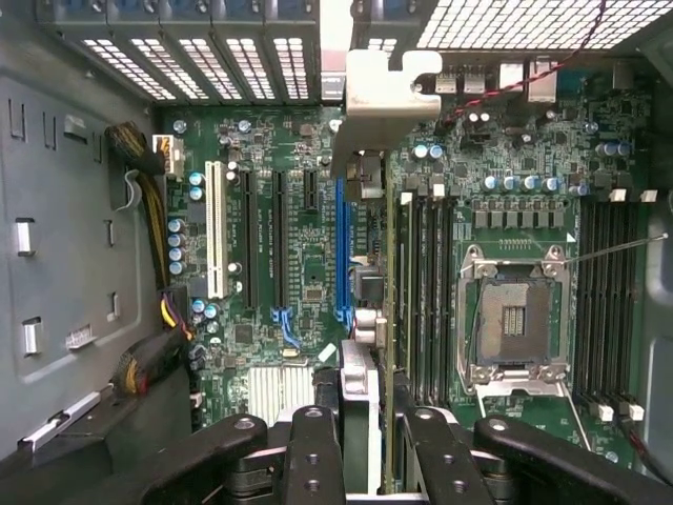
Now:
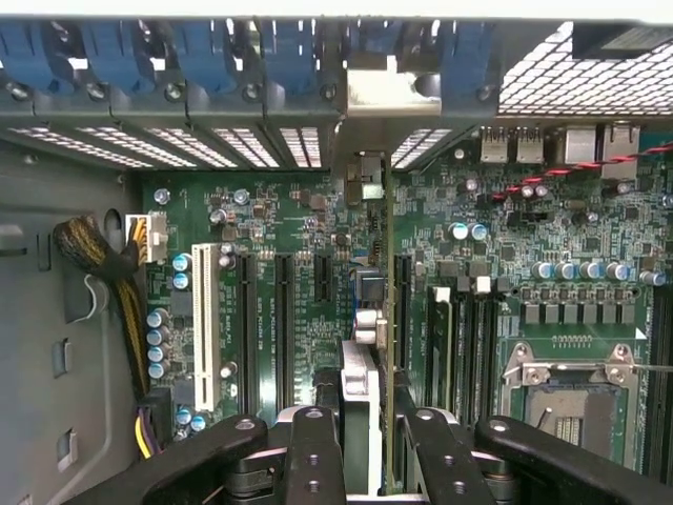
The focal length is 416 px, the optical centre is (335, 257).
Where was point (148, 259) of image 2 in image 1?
[171, 170]
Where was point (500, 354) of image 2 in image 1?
[456, 255]
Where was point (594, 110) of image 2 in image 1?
[519, 46]
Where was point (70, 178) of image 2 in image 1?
[114, 97]
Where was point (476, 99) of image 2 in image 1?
[406, 11]
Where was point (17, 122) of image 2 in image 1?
[93, 31]
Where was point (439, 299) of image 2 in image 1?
[403, 202]
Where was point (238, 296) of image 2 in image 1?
[242, 207]
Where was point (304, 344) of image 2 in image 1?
[296, 247]
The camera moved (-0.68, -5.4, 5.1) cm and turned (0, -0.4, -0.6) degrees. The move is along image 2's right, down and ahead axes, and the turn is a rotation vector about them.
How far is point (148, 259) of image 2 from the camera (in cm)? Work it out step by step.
Match in image 1: (171, 170)
Lens distortion: small
With the camera's turn undone = (171, 170) rotated by (0, 0.4, 0.6) degrees = (175, 169)
Parallax in y = 169 - 259 = -90 px
Pixels from centre = 169 - 257 = -88 px
Depth = (focal length * move down - pixels from centre * move ahead) / parallax = (416 * (-5.4) - (-88) * 5.1) / (-90) = (-2246.4 - (-448.8)) / (-90) = -1797.6 / (-90) = 20.0 cm
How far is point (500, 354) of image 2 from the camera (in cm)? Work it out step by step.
Match in image 1: (456, 255)
Lens distortion: small
With the camera's turn undone = (456, 255) rotated by (0, 0.4, 0.6) degrees = (459, 256)
Parallax in y = 256 - 354 = -98 px
Pixels from centre = 256 - 257 = -1 px
Depth = (focal length * move down - pixels from centre * move ahead) / parallax = (416 * (-5.4) - (-1) * 5.1) / (-98) = (-2246.4 - (-5.1)) / (-98) = -2241.3 / (-98) = 22.9 cm
